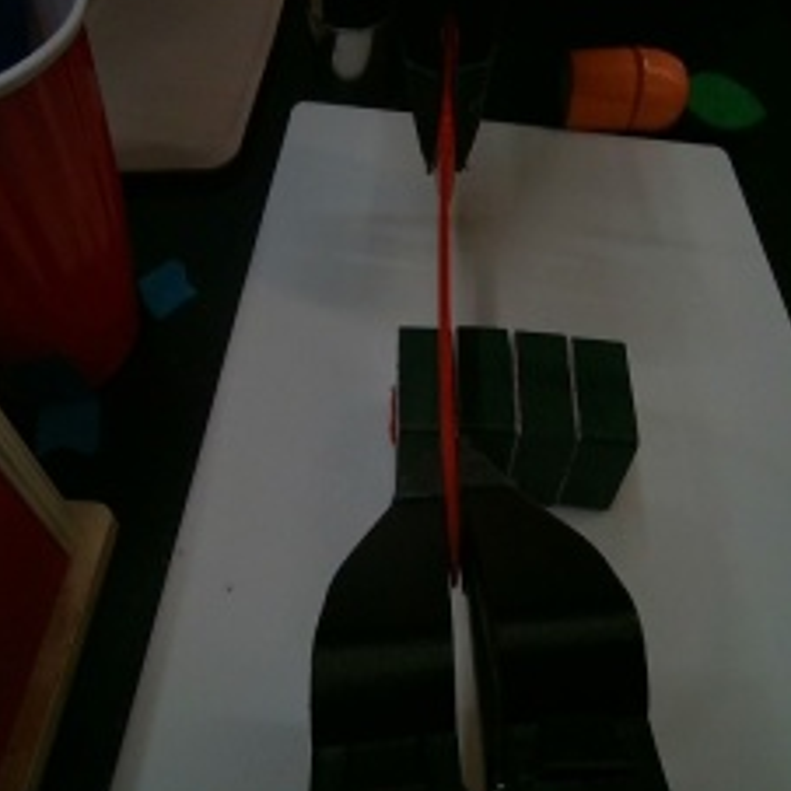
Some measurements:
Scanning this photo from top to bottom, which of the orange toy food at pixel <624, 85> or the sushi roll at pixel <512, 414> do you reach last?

the sushi roll

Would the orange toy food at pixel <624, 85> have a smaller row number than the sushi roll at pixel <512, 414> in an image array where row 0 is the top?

yes

